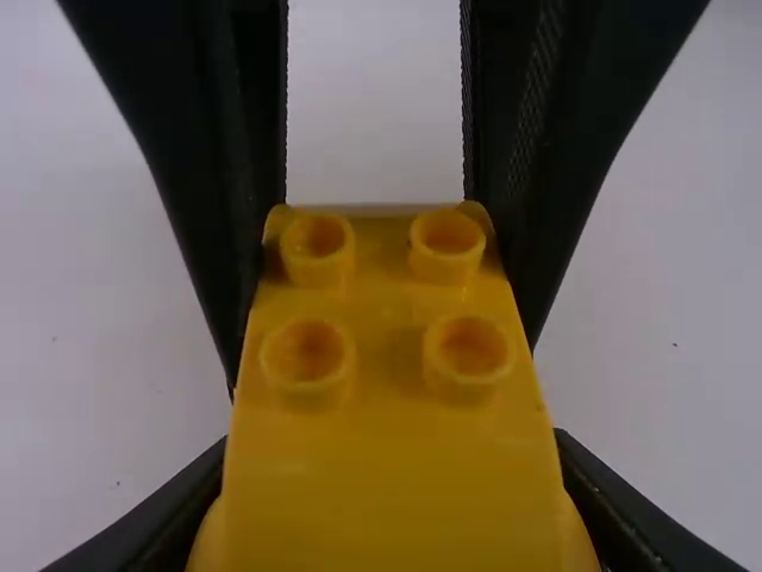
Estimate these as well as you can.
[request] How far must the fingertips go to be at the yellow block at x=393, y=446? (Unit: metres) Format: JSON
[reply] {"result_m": 0.048}
